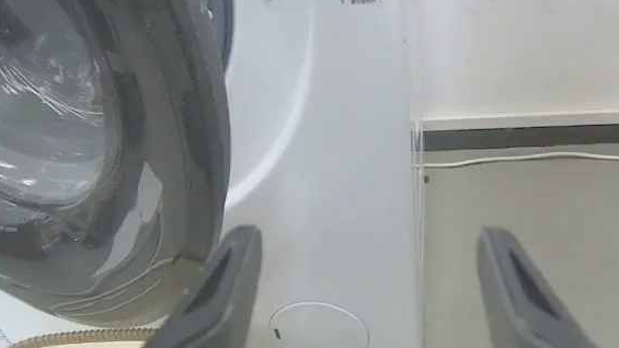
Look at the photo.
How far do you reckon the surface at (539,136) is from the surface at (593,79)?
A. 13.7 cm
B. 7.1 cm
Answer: A. 13.7 cm
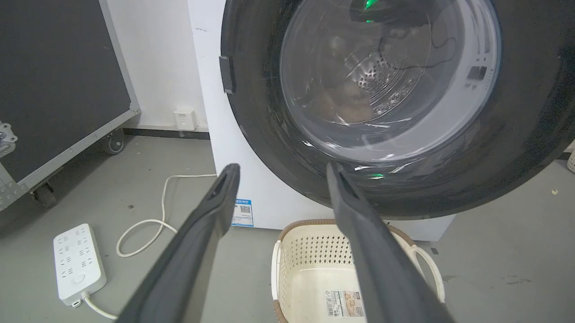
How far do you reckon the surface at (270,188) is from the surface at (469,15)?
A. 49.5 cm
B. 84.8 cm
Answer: A. 49.5 cm
